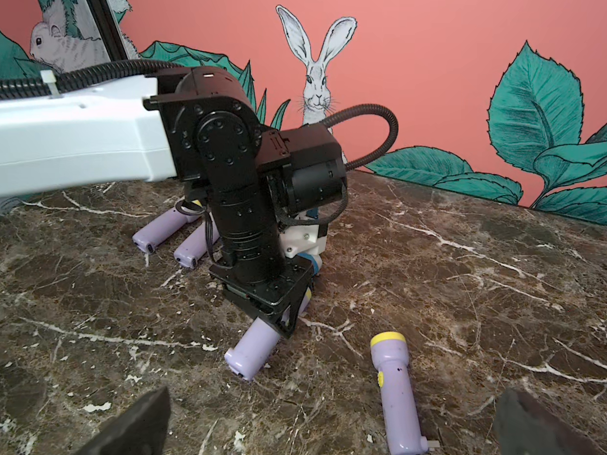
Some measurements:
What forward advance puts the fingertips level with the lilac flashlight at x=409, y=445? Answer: 14.1 centimetres
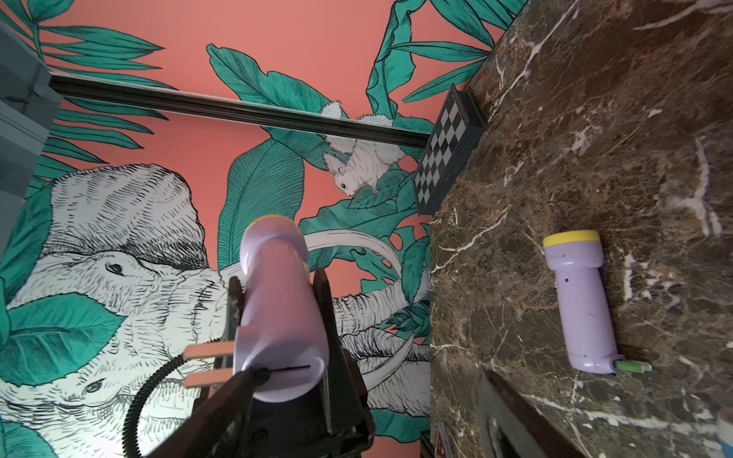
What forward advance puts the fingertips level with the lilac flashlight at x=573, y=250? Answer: 15.1 centimetres
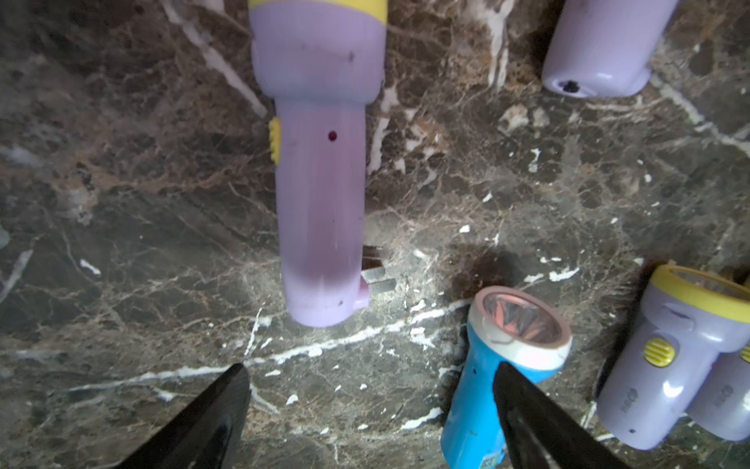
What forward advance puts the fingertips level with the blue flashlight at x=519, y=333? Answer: 3.2 centimetres
